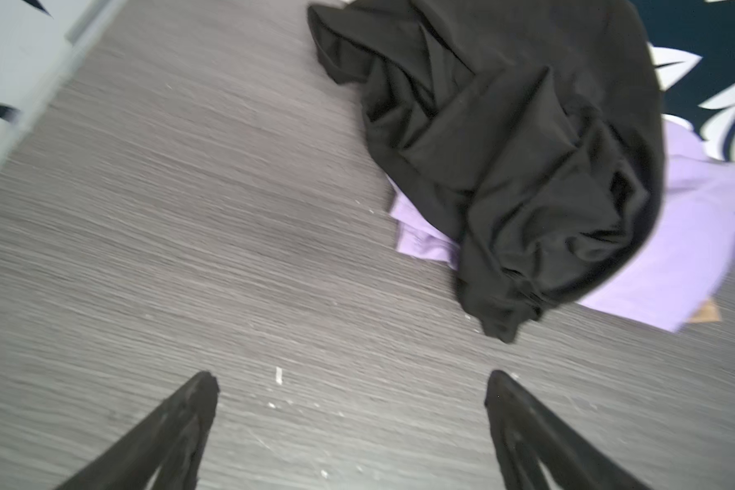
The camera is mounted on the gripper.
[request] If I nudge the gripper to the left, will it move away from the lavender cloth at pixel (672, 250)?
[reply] yes
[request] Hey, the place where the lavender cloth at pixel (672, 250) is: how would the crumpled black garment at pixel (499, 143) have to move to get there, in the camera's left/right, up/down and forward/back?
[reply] 20.2 centimeters right / 7.9 centimeters down / 6.1 centimeters forward
